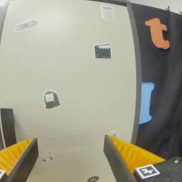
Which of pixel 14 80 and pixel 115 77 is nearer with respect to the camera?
pixel 14 80

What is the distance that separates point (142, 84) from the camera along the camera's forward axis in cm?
79.6

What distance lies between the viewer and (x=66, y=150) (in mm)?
364

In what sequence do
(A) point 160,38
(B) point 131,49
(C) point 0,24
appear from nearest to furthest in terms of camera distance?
(C) point 0,24
(B) point 131,49
(A) point 160,38

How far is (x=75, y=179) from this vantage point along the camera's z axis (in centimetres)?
38.1

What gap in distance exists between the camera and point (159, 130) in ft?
2.711

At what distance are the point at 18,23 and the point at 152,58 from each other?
0.751 m

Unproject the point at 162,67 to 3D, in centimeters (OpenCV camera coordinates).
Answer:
(46.0, -16.2, 79.3)

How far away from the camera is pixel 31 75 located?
12.82 inches

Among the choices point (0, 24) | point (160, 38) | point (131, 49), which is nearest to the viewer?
point (0, 24)

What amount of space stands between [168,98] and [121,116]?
1.882ft

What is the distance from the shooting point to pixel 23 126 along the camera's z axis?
32.5 cm

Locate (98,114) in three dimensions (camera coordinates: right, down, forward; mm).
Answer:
(23, 74, 383)

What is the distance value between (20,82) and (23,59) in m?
0.069

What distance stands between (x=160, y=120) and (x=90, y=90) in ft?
2.225

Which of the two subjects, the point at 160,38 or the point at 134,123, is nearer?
the point at 134,123

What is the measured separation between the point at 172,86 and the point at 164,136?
0.404m

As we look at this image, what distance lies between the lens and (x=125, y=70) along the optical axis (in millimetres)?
394

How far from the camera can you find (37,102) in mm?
334

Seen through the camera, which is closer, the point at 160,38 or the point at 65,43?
the point at 65,43

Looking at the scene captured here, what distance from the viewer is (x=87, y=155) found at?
38.4 centimetres

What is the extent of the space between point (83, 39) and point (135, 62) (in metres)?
0.174

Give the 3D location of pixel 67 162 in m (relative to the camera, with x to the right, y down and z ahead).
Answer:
(-0.063, 0.251, 0.368)
